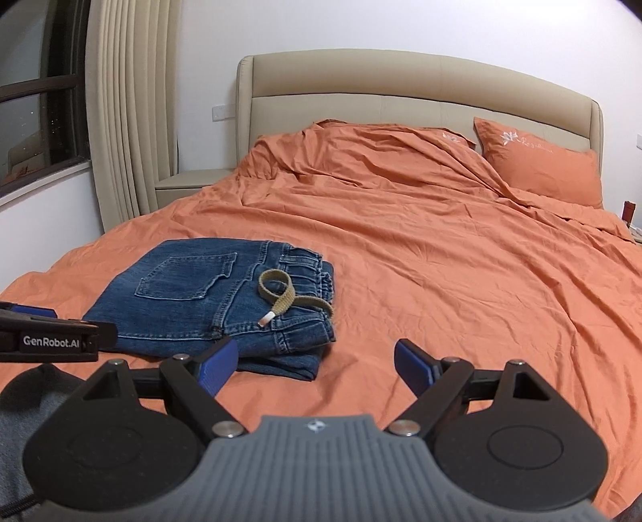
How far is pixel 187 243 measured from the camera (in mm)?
471

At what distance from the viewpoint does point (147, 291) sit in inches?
13.71

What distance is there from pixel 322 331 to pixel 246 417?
112 mm

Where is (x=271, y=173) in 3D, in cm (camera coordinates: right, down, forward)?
(-18.3, -35.9, 106.3)

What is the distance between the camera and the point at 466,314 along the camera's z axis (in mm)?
372

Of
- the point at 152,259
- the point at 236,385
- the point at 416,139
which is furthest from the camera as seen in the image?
the point at 416,139

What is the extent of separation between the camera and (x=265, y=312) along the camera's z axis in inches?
12.53

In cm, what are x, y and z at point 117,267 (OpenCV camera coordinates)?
(-36.3, -0.3, 44.2)

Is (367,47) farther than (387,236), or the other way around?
(367,47)

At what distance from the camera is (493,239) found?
0.598 metres

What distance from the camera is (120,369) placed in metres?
0.072

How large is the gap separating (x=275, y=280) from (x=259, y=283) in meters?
0.023

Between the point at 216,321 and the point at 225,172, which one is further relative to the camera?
the point at 225,172

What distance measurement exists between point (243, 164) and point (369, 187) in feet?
1.812

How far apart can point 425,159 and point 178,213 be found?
816 mm

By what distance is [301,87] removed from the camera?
1.224 metres

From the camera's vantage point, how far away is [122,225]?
60.0cm

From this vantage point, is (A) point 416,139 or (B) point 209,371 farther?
(A) point 416,139

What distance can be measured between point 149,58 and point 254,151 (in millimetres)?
852

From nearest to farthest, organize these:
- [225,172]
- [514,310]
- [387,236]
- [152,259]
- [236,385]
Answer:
1. [236,385]
2. [514,310]
3. [152,259]
4. [387,236]
5. [225,172]

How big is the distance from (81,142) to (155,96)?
0.469 m

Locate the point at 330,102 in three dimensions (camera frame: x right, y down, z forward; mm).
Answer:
(47, -767, 1220)

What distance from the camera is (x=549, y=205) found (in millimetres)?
833
